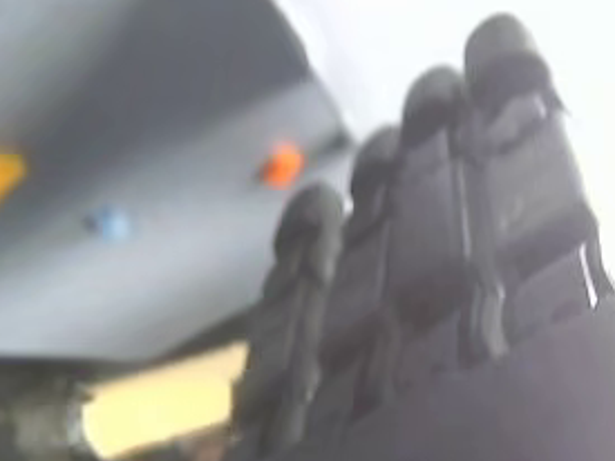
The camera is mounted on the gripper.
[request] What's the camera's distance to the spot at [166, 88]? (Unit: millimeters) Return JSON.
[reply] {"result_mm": 382}
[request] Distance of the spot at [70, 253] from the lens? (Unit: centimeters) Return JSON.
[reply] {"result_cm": 50.7}
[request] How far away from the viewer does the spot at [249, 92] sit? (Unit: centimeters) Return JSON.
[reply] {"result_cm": 42.8}
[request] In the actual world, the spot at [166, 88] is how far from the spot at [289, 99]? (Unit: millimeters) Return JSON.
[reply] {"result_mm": 98}
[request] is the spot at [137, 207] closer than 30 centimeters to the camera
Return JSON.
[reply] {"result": false}
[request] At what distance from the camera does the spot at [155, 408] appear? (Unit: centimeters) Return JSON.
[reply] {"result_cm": 26.4}
